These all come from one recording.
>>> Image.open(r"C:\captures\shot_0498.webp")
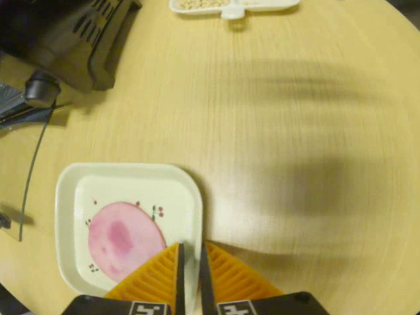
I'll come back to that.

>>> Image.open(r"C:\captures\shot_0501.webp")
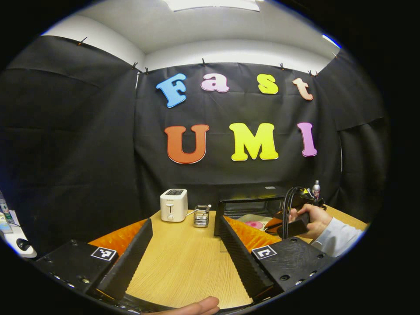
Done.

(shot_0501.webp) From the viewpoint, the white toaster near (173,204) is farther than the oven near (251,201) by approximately 13.7 cm.
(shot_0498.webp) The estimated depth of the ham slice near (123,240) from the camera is 15.7 cm.
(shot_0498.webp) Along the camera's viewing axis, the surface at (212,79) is 17.7 cm out.
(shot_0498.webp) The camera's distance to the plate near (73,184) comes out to 18.1 cm.
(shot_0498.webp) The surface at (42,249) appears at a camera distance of 18.7 cm.
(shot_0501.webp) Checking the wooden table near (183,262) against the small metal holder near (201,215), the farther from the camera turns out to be the small metal holder.
